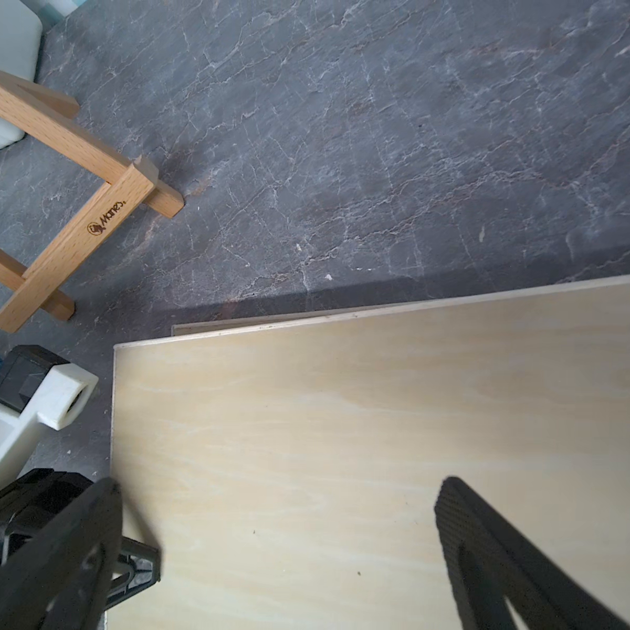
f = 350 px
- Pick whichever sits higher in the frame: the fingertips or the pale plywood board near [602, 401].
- the pale plywood board near [602, 401]
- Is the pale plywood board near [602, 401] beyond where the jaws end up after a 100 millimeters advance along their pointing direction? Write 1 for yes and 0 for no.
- 0
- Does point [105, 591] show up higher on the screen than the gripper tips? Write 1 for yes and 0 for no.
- 0
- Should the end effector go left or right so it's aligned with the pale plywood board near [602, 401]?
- right
